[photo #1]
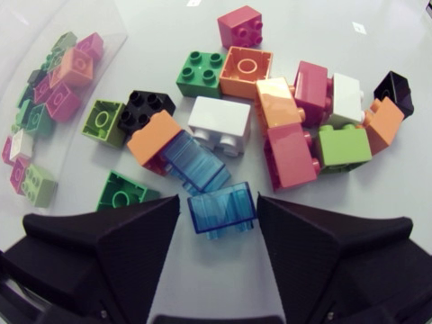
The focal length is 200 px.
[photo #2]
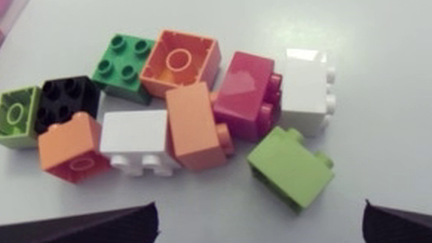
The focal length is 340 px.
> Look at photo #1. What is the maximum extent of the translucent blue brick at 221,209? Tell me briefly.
About 3.3 centimetres, I think.
